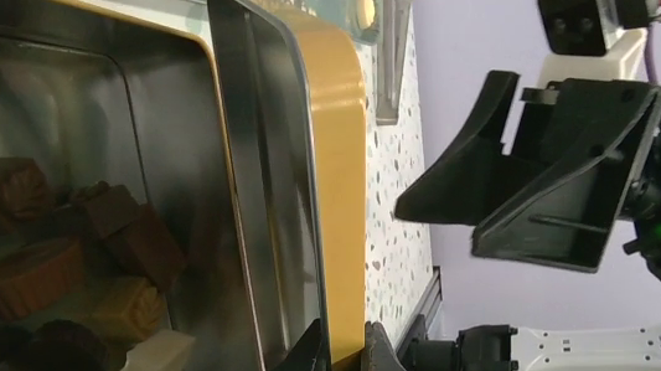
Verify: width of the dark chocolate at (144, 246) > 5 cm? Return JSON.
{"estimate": false}

